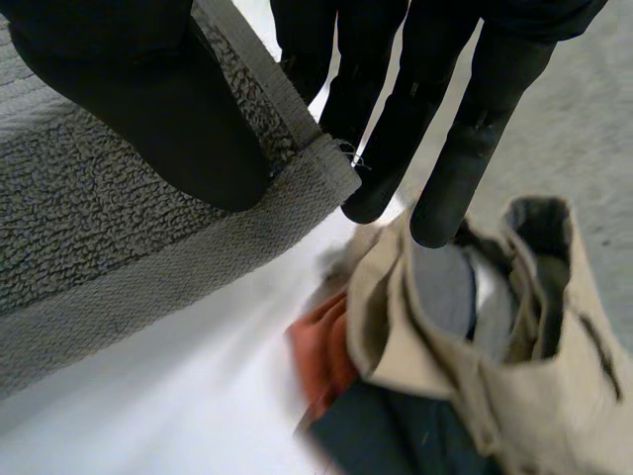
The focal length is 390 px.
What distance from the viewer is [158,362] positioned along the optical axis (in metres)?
0.198

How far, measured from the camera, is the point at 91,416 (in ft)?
0.560

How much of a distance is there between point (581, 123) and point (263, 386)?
0.507m

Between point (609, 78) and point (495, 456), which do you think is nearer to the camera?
point (495, 456)

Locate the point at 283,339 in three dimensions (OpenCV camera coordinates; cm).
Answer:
(-2.0, 7.0, 25.9)

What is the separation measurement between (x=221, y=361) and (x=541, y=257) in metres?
0.209

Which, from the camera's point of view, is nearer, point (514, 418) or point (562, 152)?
point (514, 418)

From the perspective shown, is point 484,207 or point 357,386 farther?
point 484,207

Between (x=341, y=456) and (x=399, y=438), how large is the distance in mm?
32

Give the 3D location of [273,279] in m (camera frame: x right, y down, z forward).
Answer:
(-0.028, 0.032, 0.280)

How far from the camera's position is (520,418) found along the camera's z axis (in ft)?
0.514

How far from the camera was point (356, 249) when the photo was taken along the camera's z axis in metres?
0.275

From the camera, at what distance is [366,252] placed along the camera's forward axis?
0.261m

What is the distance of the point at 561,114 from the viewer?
495 millimetres

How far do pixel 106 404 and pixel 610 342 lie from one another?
0.227 meters

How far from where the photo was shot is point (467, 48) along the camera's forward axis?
50.8 cm

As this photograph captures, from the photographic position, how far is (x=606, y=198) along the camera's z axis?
19.94 inches
